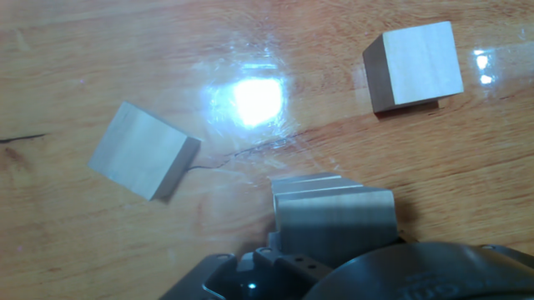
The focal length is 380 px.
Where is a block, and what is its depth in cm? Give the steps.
Position in the image: (410, 57)
Edge pixels: (367, 75), (457, 57)
Size in pixels = sqrt((457 - 367)^2 + (75 - 57)^2) = 92 px
True size ≈ 7.7 cm
Distance = focal length * true size / size in pixels = 380 * 7.7 / 92 = 31.8 cm
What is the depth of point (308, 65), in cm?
36.6
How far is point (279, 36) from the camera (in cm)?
36.5
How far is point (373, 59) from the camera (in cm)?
34.2
